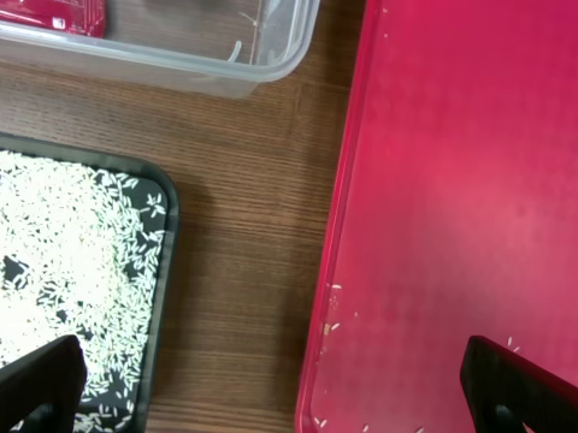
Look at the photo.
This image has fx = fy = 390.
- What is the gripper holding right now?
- Nothing, as far as can be seen.
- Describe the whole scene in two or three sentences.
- A wooden surface is seen from above, with a black tray of white, rice-like grains on the left and a large red tray on the right that has only a few grains in it. Part of a clear plastic container with something red inside is at the top left. Two dark gripper fingers show at the bottom corners.
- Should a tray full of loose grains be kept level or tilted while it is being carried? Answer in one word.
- Level
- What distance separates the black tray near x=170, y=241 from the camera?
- 24.0 cm.
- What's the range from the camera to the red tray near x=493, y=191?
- 28.7 cm.
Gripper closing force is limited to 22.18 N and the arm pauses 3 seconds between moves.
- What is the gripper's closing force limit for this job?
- 22.18 N
